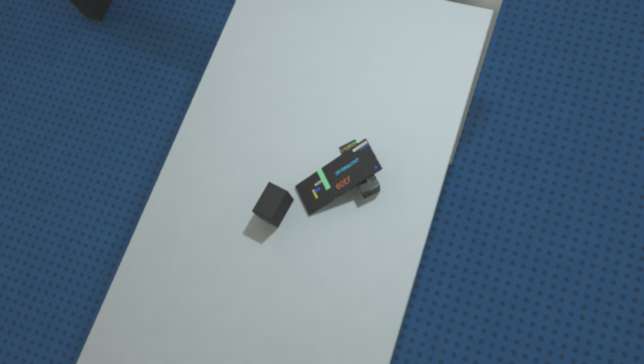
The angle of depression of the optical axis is 71°.
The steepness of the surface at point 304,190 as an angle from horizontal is 22°.
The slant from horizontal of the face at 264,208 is 0°.
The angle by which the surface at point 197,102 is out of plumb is 90°.
